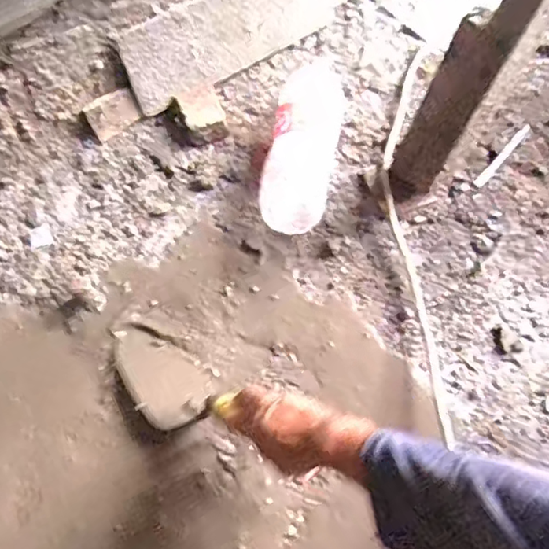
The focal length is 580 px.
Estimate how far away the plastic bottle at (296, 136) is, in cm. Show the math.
Edges: (322, 59), (283, 234)
True span ≈ 27.1 cm
Span in pixels = √((322 - 283)² + (234 - 59)²) = 179 px
Distance = focal length · true span / span in pixels = 580 · 27.1 / 179 = 87.8 cm
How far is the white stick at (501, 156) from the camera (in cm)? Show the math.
Edges: (530, 126), (475, 187)
True span ≈ 12.4 cm
Span in pixels = √((530 - 475)² + (187 - 126)²) = 82 px
Distance = focal length · true span / span in pixels = 580 · 12.4 / 82 = 87.7 cm
